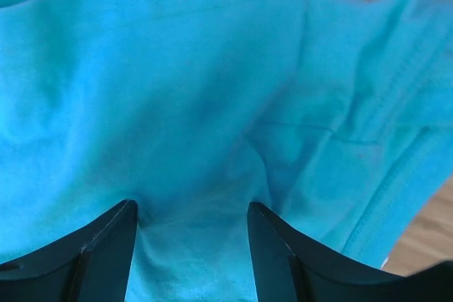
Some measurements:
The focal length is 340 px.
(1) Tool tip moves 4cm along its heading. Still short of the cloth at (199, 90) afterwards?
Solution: no
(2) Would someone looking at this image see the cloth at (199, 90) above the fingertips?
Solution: yes
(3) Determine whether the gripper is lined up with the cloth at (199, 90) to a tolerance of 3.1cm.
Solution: no
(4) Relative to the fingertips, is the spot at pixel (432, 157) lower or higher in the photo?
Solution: higher
